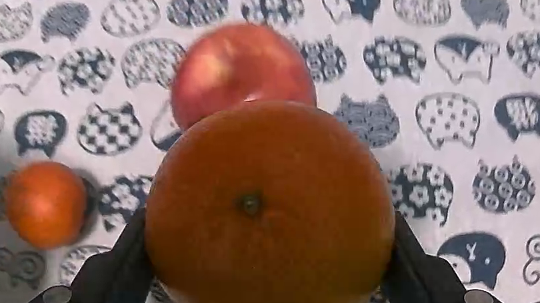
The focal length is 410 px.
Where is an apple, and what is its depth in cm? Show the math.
Position in the image: (245, 72)
Edge pixels: (171, 83), (302, 58)
Apparent size = √((302 - 171)² + (83 - 58)²) = 133 px
Actual size ≈ 6.5 cm
Depth = focal length × actual size / apparent size = 410 × 6.5 / 133 = 20.0 cm
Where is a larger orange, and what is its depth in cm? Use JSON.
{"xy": [269, 219], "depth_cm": 8.7}
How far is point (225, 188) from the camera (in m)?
0.091
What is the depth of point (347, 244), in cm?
8.9
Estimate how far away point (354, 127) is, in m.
0.234
